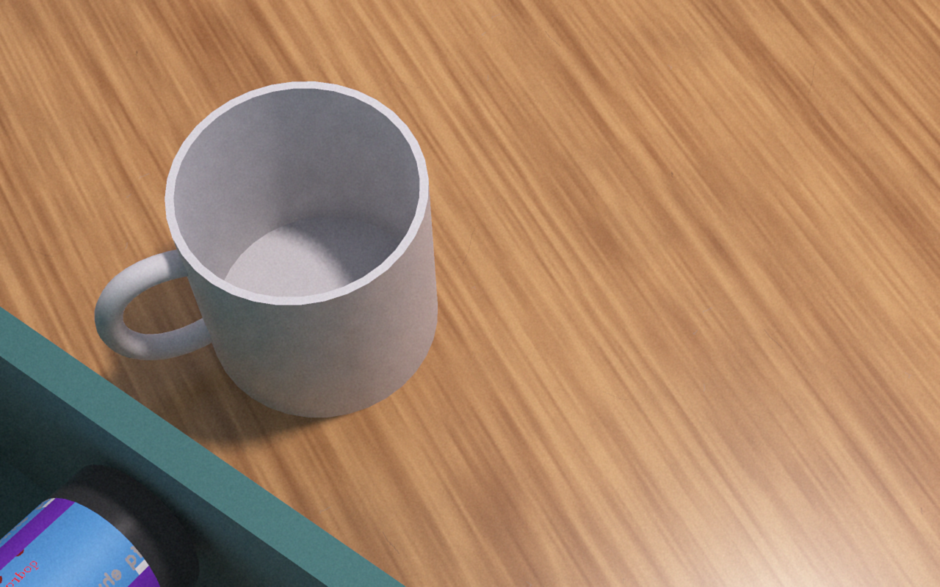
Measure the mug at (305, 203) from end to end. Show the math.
True size ≈ 12.5 cm
Edge pixels: (240, 389), (347, 88)
Apparent size = √((347 - 240)² + (389 - 88)²) = 319 px
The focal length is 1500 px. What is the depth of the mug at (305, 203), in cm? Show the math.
Distance from the camera = focal length · true size / apparent size = 1500 · 12.5 / 319 = 58.8 cm
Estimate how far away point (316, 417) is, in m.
0.579
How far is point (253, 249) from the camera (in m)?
0.610
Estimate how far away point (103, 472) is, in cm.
41.8
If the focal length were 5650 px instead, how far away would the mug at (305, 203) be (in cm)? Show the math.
Distance from the camera = focal length · true size / apparent size = 5650 · 12.5 / 319 = 221.4 cm
